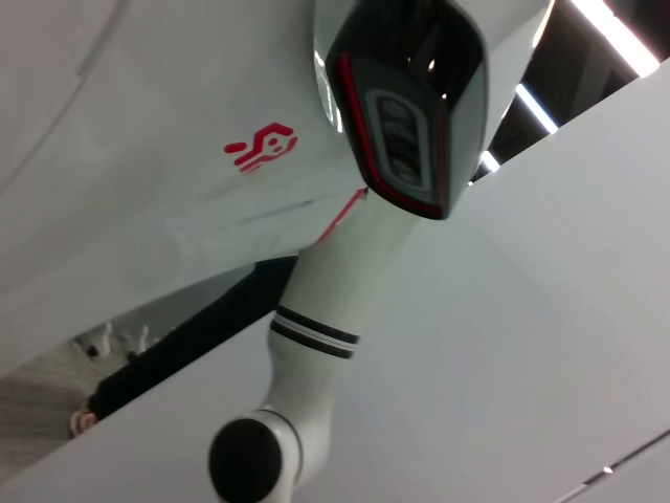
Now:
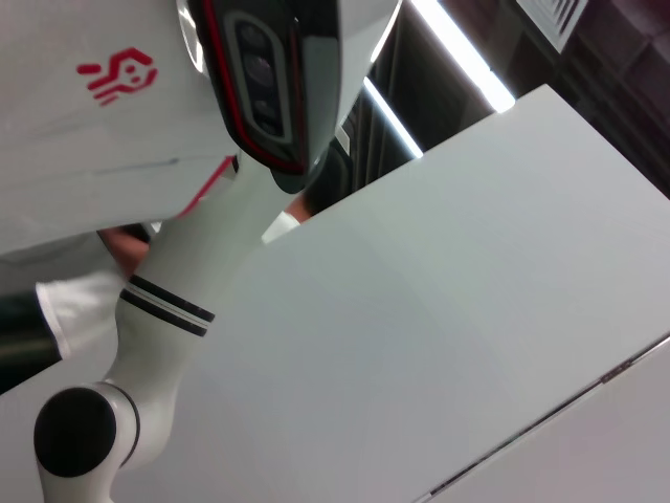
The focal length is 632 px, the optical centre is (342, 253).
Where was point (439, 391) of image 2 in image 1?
[581, 387]
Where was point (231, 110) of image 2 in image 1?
[368, 162]
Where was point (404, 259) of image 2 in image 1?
[537, 247]
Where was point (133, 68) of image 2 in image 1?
[275, 140]
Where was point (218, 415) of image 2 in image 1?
[353, 409]
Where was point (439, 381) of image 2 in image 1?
[580, 378]
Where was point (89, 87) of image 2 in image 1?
[236, 163]
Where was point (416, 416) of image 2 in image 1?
[556, 414]
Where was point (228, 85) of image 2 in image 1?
[366, 143]
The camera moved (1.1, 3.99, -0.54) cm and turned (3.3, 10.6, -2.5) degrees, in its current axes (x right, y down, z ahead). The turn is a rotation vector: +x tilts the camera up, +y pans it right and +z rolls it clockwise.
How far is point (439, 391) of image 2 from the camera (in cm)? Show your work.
In image 1: (581, 387)
Lens distortion: small
Without the rotation = (581, 387) rotated by (-3.3, -10.6, 2.5) degrees = (451, 425)
Parallax in y = 425 - 391 = 34 px
Pixels from centre = 425 - 253 = 172 px
Depth = (focal length * move down - pixels from centre * move ahead) / parallax = (632 * 3.99 - 172 * (-0.54)) / 34 = (2521.68 - (-92.88)) / 34 = 2614.56 / 34 = 76.9 cm
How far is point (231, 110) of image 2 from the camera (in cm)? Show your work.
In image 1: (368, 162)
Lens distortion: small
Without the rotation = (368, 162) rotated by (-3.3, -10.6, 2.5) degrees = (254, 197)
Parallax in y = 197 - 110 = 87 px
Pixels from centre = 197 - 253 = -56 px
Depth = (focal length * move down - pixels from centre * move ahead) / parallax = (632 * 3.99 - (-56) * (-0.54)) / 87 = (2521.68 - 30.24) / 87 = 2491.44 / 87 = 28.6 cm
